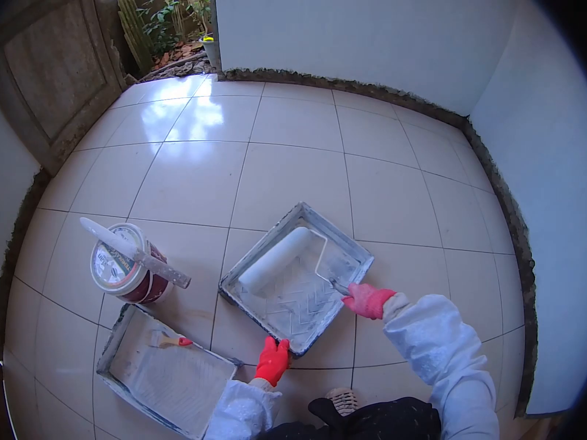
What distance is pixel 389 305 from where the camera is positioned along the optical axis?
37.6cm

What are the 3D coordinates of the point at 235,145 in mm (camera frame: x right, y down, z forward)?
(-230, -304, 867)

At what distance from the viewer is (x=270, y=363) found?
0.401 metres

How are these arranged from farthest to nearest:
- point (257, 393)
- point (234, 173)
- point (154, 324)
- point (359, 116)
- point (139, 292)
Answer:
point (359, 116) → point (234, 173) → point (154, 324) → point (139, 292) → point (257, 393)

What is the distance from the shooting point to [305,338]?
52.0 cm

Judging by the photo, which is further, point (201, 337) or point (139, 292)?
point (201, 337)

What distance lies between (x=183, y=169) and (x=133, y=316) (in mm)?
561

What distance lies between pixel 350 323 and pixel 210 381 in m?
0.418

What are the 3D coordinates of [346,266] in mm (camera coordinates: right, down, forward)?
(161, 140, 667)

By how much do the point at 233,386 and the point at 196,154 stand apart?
0.822 meters

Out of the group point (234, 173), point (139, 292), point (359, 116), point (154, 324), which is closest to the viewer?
point (139, 292)

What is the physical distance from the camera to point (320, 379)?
0.495 meters

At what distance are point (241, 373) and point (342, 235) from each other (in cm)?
48.3

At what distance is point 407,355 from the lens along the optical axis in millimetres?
341

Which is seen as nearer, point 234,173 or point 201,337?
point 201,337

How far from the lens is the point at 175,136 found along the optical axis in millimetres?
2431

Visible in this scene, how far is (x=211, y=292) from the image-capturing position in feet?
1.899

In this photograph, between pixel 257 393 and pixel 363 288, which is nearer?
pixel 257 393

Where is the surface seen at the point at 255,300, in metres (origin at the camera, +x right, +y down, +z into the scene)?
(-0.097, 0.209, 0.558)

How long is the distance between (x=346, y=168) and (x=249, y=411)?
850mm

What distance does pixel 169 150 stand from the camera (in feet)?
2.728

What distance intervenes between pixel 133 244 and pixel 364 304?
52.1 cm

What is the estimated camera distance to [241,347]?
1.727 feet
